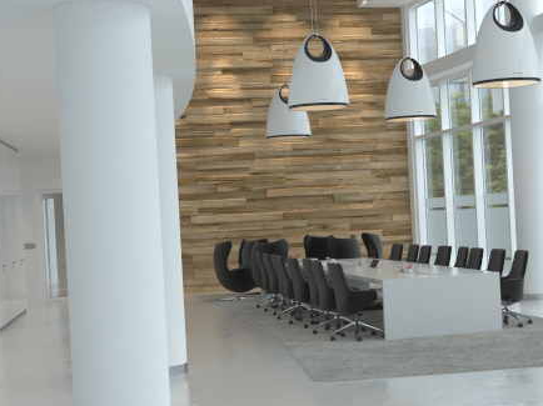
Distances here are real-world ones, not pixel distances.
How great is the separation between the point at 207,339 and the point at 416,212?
10843 millimetres

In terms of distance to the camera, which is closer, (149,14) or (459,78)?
(149,14)

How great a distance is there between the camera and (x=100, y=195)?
759 centimetres

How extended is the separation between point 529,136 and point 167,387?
36.7ft

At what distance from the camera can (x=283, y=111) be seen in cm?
2133

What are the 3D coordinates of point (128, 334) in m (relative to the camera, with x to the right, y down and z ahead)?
(-0.96, 0.89, 7.59)

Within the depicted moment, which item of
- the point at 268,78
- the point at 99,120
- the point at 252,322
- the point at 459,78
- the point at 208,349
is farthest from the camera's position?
the point at 268,78

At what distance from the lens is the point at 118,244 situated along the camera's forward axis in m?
7.59

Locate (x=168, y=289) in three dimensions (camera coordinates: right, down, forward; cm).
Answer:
(-104, 88, 1144)

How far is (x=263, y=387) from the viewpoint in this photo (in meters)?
10.3

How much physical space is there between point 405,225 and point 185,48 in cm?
1561

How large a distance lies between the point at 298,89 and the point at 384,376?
6.13m

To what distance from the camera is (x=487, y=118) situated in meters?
21.3

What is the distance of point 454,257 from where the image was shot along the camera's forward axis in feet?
76.0

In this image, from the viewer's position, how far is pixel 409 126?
81.2 feet

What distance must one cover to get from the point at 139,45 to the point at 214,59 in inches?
662

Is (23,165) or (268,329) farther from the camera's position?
(23,165)

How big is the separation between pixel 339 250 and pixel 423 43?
20.8 ft

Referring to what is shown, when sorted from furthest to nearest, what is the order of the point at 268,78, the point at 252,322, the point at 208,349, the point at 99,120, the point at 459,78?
the point at 268,78 → the point at 459,78 → the point at 252,322 → the point at 208,349 → the point at 99,120

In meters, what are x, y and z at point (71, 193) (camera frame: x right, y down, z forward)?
(-1.34, -0.07, 7.68)

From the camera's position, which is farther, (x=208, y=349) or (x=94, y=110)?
(x=208, y=349)

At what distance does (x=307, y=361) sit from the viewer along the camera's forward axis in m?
11.8

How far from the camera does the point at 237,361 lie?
40.3ft
